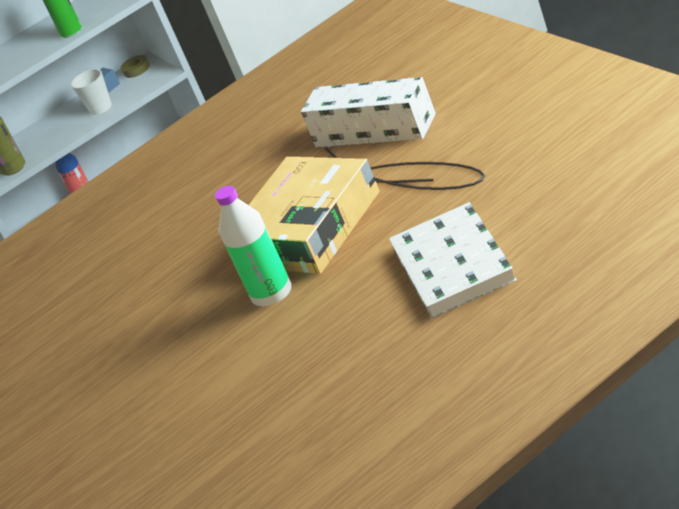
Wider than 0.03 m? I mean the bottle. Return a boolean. true
